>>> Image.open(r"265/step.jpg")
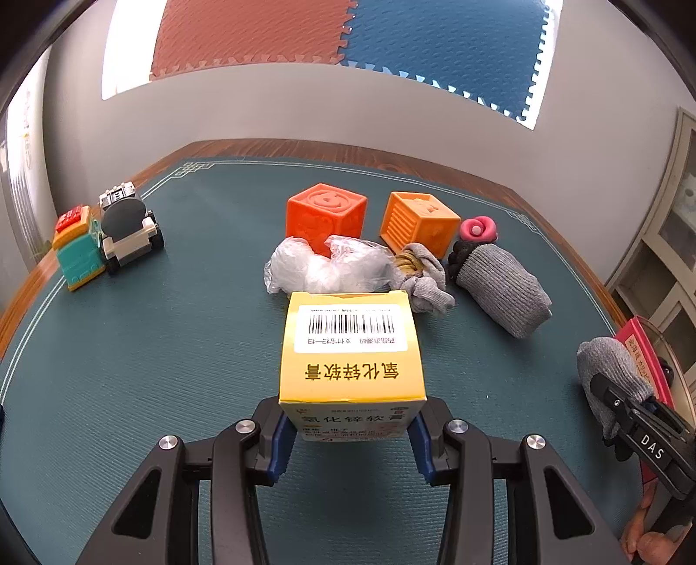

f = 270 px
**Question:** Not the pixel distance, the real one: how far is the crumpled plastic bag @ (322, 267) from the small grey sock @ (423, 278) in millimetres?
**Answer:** 74 mm

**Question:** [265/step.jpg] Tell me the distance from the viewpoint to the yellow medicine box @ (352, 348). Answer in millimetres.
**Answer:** 85 mm

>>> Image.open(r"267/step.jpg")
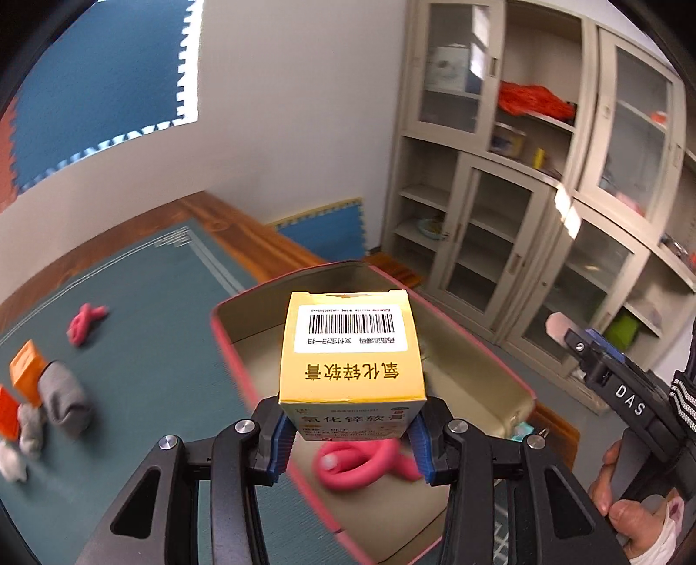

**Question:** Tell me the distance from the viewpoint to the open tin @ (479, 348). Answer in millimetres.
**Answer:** 215 mm

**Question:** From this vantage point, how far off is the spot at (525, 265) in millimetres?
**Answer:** 1052 mm

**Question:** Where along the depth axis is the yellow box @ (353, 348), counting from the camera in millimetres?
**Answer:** 85 mm

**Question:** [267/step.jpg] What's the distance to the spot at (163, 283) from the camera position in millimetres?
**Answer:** 332 mm

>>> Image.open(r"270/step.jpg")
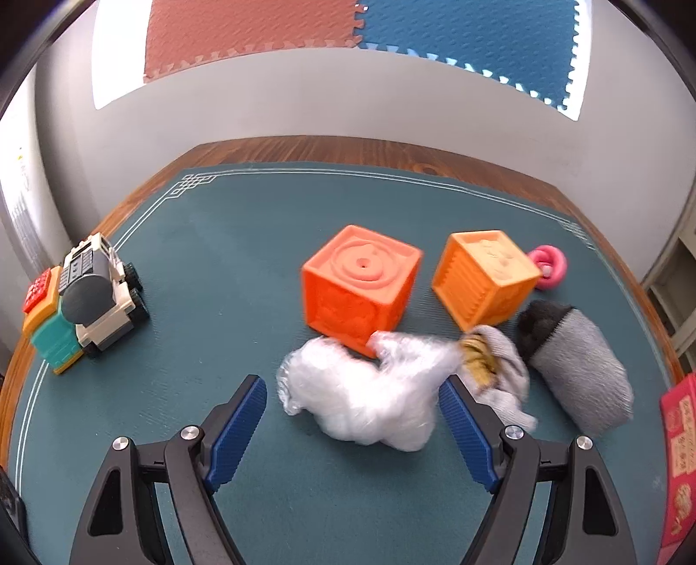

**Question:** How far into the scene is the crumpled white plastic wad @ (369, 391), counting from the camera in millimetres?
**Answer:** 112 mm

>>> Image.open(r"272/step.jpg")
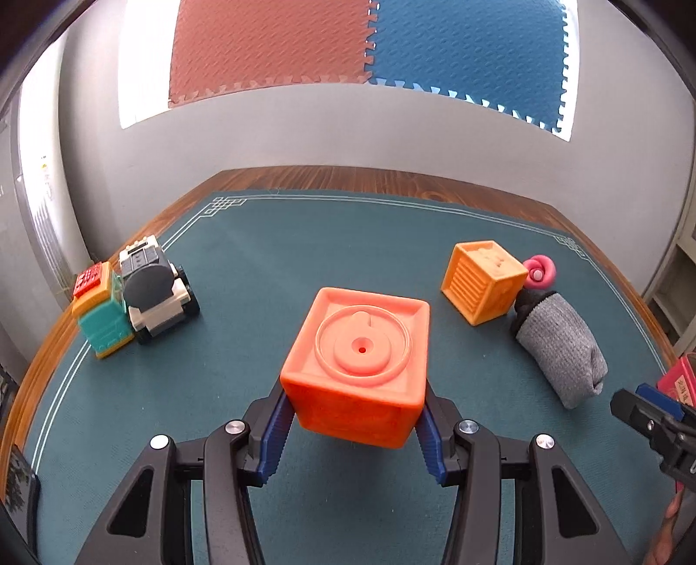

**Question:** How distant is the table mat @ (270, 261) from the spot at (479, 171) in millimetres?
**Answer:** 627 mm

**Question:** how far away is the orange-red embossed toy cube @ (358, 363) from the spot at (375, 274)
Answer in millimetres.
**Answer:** 192 mm

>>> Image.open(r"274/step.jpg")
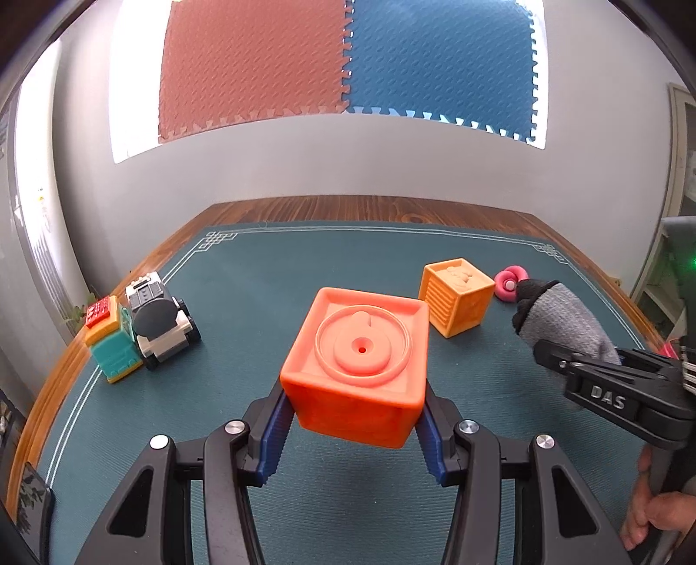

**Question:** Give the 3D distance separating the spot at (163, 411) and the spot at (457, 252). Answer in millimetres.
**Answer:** 448 mm

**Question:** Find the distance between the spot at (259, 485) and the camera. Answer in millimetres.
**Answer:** 61 mm

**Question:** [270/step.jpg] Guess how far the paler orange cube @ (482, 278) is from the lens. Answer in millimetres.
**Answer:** 161 mm

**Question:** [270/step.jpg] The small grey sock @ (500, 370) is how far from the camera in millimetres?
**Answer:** 130 mm

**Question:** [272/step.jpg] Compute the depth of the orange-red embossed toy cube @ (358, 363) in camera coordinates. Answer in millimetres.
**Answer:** 93 mm

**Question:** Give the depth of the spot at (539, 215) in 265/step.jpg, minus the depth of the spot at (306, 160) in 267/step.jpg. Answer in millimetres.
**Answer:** -341 mm

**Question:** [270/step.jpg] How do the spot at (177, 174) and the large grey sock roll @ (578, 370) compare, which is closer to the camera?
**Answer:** the large grey sock roll @ (578, 370)

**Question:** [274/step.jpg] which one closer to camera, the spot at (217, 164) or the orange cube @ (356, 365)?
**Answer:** the orange cube @ (356, 365)

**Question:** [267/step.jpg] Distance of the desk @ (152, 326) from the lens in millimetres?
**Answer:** 270 mm

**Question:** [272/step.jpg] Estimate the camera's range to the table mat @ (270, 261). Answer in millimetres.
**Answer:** 286 mm

